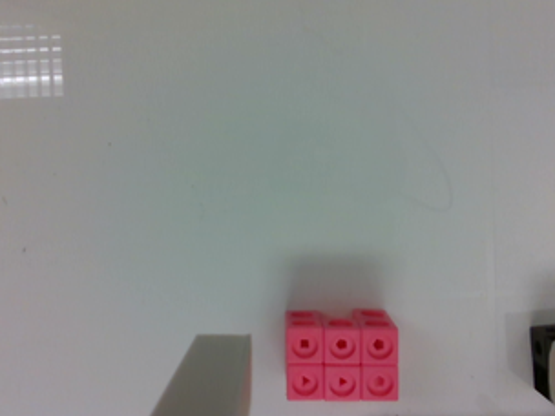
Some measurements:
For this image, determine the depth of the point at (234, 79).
324 millimeters
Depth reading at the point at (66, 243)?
327 millimeters
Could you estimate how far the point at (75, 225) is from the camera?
327 millimeters
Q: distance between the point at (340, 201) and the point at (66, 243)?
161 millimeters
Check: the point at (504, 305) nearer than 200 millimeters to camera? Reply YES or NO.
NO
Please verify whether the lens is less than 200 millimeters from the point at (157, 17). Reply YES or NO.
NO
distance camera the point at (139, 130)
325 millimeters
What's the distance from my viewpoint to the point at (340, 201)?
327 millimeters
